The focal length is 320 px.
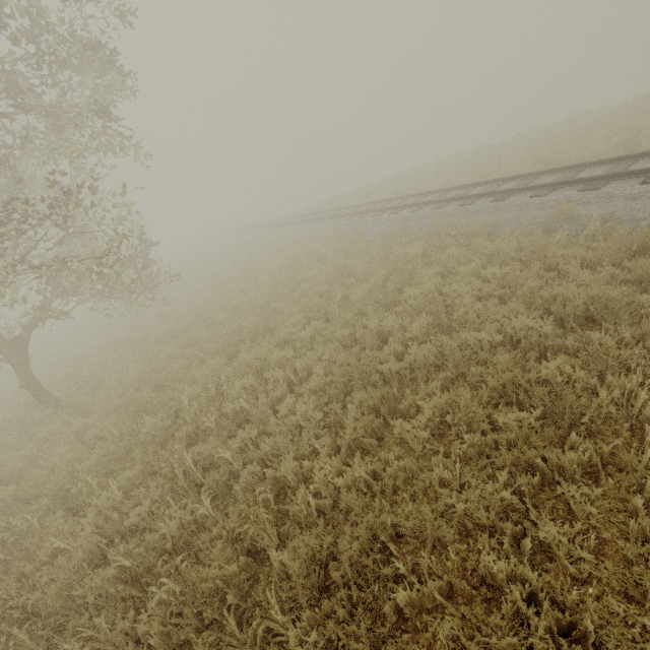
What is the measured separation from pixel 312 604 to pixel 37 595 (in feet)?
12.0

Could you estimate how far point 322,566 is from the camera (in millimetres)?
3391

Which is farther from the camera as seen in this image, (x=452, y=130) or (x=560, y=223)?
(x=452, y=130)

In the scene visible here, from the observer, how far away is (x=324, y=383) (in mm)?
6352

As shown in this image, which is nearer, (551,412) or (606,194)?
(551,412)

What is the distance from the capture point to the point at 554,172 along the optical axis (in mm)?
10398

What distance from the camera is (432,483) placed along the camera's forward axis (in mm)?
3994

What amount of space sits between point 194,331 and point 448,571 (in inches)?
404

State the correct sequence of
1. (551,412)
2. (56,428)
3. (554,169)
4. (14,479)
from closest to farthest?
(551,412)
(14,479)
(56,428)
(554,169)

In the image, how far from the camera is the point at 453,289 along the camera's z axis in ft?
22.3

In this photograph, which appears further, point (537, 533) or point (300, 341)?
point (300, 341)

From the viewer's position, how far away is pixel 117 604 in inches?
149

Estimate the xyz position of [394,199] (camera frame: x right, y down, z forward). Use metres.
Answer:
(3.57, -6.43, 16.66)

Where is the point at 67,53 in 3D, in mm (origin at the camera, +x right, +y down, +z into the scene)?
(-5845, -6168, 7379)

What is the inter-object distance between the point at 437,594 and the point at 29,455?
9.76 metres

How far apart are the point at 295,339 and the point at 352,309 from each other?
1624 mm

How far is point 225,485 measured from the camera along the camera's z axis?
507 cm

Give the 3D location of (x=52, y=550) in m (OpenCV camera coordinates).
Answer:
(-4.26, 3.53, 5.08)

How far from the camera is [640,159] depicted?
8742 millimetres

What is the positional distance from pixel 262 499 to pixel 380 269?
24.9 ft

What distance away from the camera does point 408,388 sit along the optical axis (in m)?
5.61

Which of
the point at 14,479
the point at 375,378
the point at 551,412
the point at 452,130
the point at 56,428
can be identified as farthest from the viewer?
the point at 452,130
